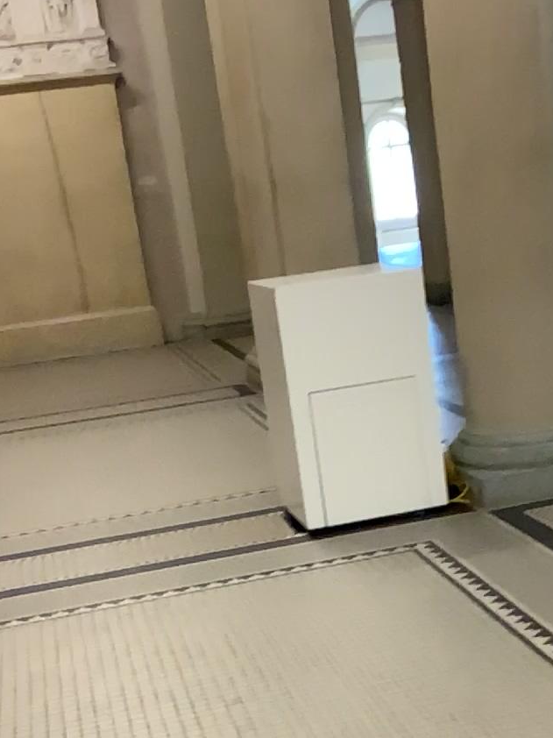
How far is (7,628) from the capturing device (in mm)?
4938

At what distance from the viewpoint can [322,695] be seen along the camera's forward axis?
3798 millimetres

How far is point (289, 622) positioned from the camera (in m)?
4.50

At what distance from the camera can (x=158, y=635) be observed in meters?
4.58
